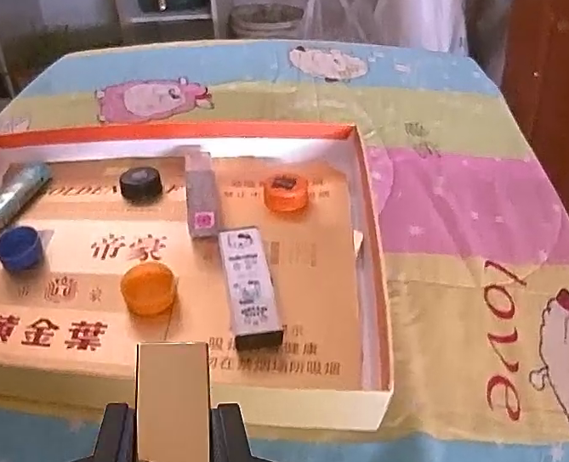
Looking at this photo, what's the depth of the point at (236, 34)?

71.0 inches

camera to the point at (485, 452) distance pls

8.7 inches

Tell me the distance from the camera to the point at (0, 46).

66.2 inches

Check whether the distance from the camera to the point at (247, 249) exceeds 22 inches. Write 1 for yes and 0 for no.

0

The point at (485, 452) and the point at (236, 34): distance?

70.7 inches

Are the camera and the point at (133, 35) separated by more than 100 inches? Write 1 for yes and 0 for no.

0

